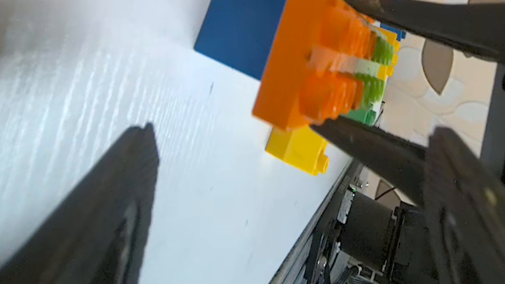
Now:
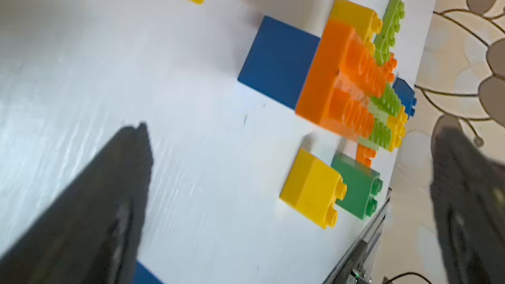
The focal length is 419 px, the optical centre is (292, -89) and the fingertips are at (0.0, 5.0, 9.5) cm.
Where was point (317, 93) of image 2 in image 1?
[285, 67]
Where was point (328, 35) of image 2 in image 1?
out of view
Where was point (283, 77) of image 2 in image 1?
[246, 44]
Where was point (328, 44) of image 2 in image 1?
[296, 8]
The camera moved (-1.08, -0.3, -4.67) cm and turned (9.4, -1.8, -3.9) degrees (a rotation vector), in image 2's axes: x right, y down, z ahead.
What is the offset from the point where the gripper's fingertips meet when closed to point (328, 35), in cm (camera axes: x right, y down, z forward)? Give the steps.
Same point in image 1: out of view, so can't triangulate
Depth by eye ≈ 16.0 cm
Right of the camera ≈ 1.4 cm
Down from the camera ≈ 4.4 cm
Offset = (right, down, depth) - fingertips = (1.4, 4.4, 16.0) - (0.0, 5.0, 9.5) = (1.4, -0.6, 6.5) cm
Is that point where the fingertips would close? no
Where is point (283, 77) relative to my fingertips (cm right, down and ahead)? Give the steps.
Same point in image 1: (246, 44)
Lens distortion: small
Without the rotation = (246, 44) rotated by (-9.4, 1.8, 3.9) degrees = (245, 121)
Shift in y = 121 - 77 = 44 px
Pixels from centre = 121 - (-89) = 210 px
Depth = (focal length * move down - pixels from centre * move ahead) / shift = (419 * (-0.3) - 210 * (-4.67)) / 44 = (-125.7 - (-980.7)) / 44 = 855 / 44 = 19.4 cm
Right of the camera ≈ -0.4 cm
Down from the camera ≈ 7.2 cm
Offset = (right, down, depth) - fingertips = (-0.4, 7.2, 19.4) - (0.0, 5.0, 9.5) = (-0.4, 2.2, 9.9) cm
Is that point where the fingertips would close? no
